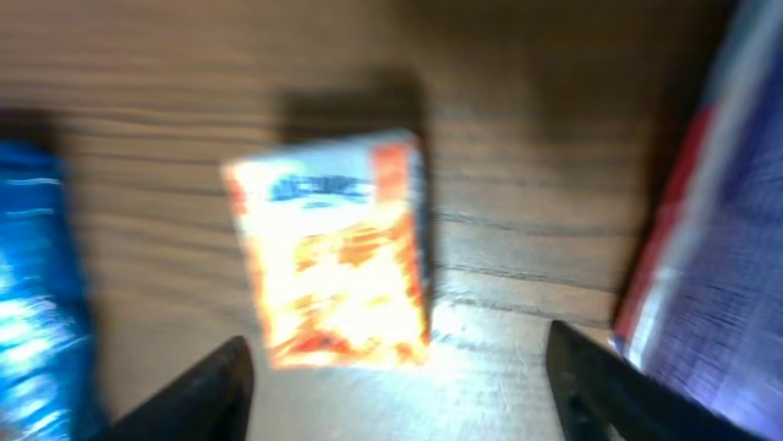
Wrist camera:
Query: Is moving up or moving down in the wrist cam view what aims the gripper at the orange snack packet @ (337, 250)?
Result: up
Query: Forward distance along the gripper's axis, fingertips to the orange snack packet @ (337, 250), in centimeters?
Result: around 2.7 cm
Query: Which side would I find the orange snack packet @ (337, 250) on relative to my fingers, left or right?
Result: left
